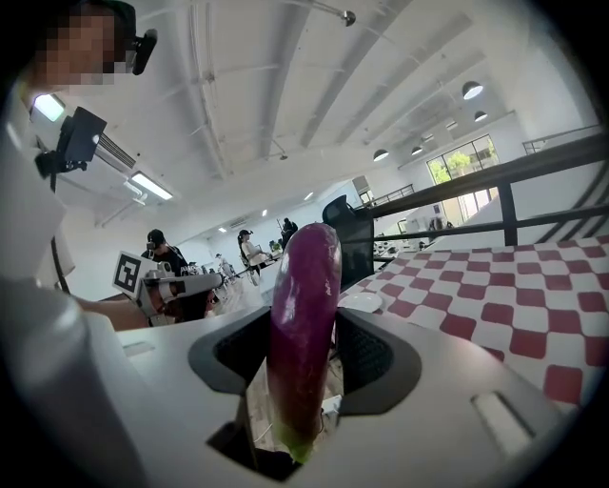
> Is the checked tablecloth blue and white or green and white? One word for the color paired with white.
Red
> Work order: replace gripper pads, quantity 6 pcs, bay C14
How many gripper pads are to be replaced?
6 pcs
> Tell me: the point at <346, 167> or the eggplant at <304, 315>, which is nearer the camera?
The eggplant at <304, 315>.
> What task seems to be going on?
A hand-held gripper is being used to pick up and hold an eggplant.
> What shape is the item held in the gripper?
Long and rounded, like a cylinder
